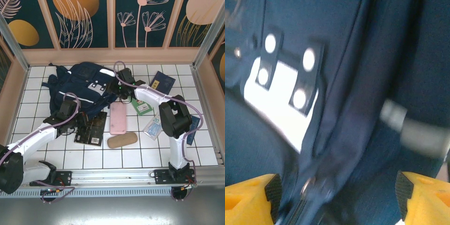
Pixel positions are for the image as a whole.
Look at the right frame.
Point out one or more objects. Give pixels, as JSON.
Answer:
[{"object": "student bag", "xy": [339, 70]}]

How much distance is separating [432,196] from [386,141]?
77 millimetres

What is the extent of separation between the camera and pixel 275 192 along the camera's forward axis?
0.09m

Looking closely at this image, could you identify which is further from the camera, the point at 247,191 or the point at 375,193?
the point at 375,193

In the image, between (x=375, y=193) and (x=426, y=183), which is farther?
(x=375, y=193)

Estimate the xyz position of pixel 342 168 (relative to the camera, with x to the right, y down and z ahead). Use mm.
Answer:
(4, 43, 141)

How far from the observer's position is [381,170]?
0.14 m

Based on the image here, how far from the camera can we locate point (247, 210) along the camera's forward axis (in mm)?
61

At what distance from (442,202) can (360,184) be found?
0.09 meters

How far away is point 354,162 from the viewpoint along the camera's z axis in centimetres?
13.8

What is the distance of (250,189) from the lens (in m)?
0.07

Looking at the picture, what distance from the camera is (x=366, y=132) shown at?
133 millimetres

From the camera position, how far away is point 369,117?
0.13 metres

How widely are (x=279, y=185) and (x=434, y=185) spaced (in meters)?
0.07

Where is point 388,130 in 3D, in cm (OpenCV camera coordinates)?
(3.9, 1.4, 14.3)

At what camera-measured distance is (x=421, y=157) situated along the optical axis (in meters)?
0.13
